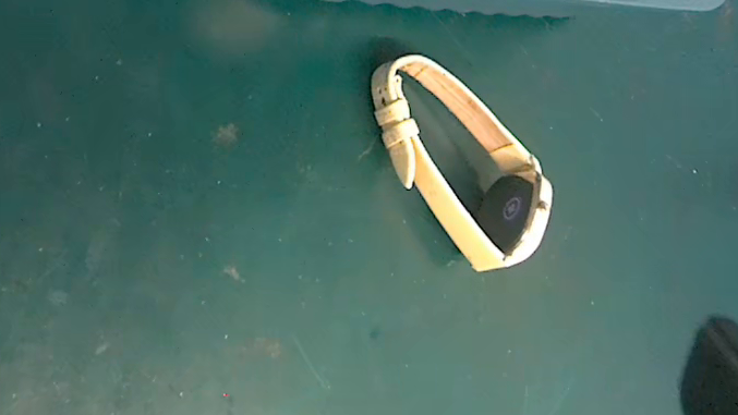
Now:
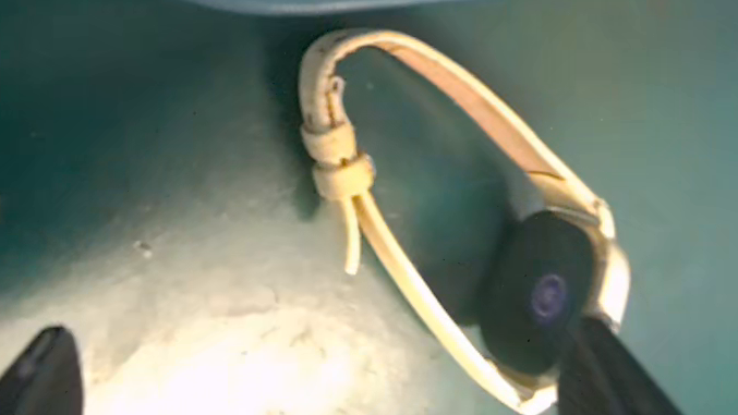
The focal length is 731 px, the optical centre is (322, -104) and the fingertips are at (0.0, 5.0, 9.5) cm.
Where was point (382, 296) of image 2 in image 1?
[411, 217]
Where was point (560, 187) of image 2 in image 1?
[511, 153]
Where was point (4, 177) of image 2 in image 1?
[237, 115]
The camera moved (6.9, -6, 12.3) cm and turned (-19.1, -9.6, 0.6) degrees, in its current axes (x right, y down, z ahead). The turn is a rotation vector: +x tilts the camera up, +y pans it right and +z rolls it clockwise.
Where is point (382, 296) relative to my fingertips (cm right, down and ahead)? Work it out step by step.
Same point in image 1: (411, 217)
Lens distortion: small
Corrected for the turn = (411, 217) rotated by (19.1, 9.6, -0.6) degrees = (529, -41)
Shift in y = -41 − 296 = -337 px
Pixels from centre = -41 − (-104) = 63 px
Depth = (focal length × move down − pixels from centre × move ahead) / shift = (731 × (-6) − 63 × 12.3) / (-337) = (-4386 − 774.9) / (-337) = -5160.9 / (-337) = 15.3 cm
Right of the camera ≈ 1.3 cm
Down from the camera ≈ 7.8 cm
From the fingertips = (right, down, depth) − fingertips = (1.3, 7.8, 15.3) − (0.0, 5.0, 9.5) = (1.3, 2.8, 5.8) cm
If I closed now, would that point be between the fingertips? no
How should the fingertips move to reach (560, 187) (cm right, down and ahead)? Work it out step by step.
Same point in image 1: (511, 153)
Lens distortion: small
Corrected for the turn = (511, 153) rotated by (19.1, 9.6, -0.6) degrees = (636, -97)
Shift in y = -97 − 187 = -284 px
Pixels from centre = -97 − (-104) = 7 px
Depth = (focal length × move down − pixels from centre × move ahead) / shift = (731 × (-6) − 7 × 12.3) / (-284) = (-4386 − 86.1) / (-284) = -4472.1 / (-284) = 15.7 cm
Right of the camera ≈ 5.2 cm
Down from the camera ≈ 5.9 cm
From the fingertips = (right, down, depth) − fingertips = (5.2, 5.9, 15.7) − (0.0, 5.0, 9.5) = (5.2, 0.9, 6.2) cm
If I closed now, would that point be between the fingertips? no
